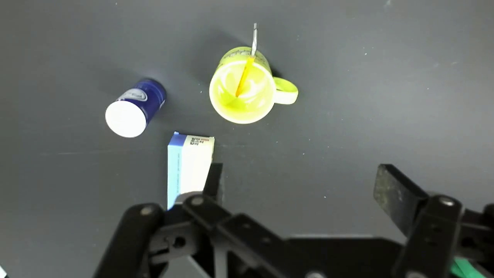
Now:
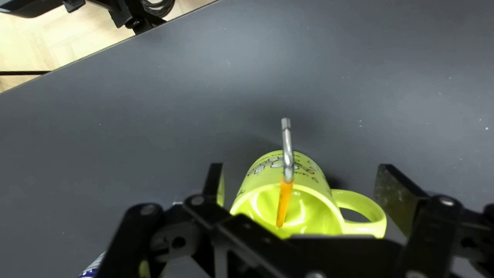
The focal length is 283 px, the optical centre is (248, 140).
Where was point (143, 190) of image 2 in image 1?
[145, 60]
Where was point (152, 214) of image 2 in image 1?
on the gripper
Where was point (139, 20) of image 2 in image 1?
out of view
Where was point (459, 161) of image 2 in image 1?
[347, 71]
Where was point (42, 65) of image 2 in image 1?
out of view
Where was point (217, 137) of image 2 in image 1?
[204, 29]
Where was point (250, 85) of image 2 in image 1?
out of view
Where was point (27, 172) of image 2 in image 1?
[50, 31]
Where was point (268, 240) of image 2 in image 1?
on the gripper
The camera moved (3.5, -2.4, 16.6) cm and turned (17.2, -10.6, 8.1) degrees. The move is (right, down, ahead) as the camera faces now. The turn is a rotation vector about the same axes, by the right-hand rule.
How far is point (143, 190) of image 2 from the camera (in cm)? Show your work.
Same point in image 1: (145, 60)
Lens distortion: small
Corrected for the turn = (145, 60) rotated by (-17.2, 10.6, -8.1) degrees = (200, 159)
Shift in x = 200 − 143 = 57 px
Pixels from centre = 200 − 248 = -48 px
Depth = (focal length × move right − pixels from centre × move ahead) ÷ shift = (283 × 3.5 − (-48) × 16.6) ÷ 57 = (990.5 − (-796.8)) ÷ 57 = 1787.3 ÷ 57 = 31.4 cm
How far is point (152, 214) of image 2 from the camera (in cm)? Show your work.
Same point in image 1: it moves with the camera, so can't triangulate
Depth ≈ 10.5 cm
